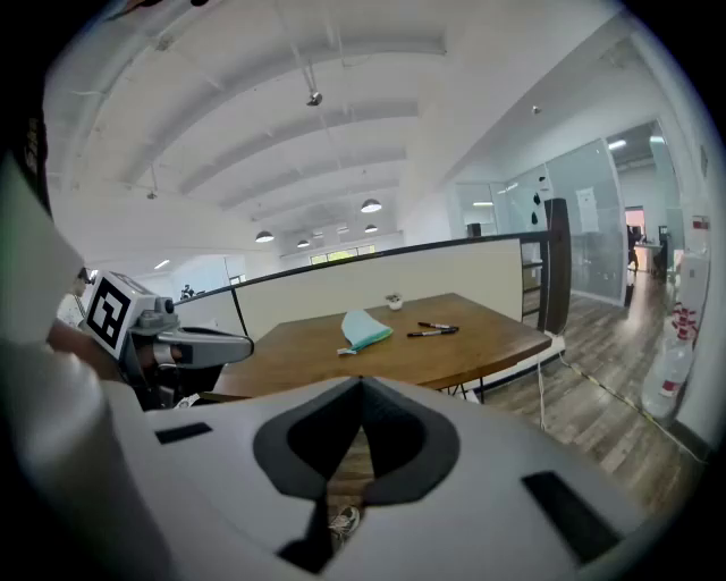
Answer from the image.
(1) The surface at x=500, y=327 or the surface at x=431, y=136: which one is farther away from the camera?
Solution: surface at x=431, y=136
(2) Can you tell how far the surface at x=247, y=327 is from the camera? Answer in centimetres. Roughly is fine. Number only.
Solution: 95
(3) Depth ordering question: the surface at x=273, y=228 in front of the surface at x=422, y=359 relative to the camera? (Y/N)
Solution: N
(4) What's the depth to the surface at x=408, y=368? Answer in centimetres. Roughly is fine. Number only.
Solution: 37
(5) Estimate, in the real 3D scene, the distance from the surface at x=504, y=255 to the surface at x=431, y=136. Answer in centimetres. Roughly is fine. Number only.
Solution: 277
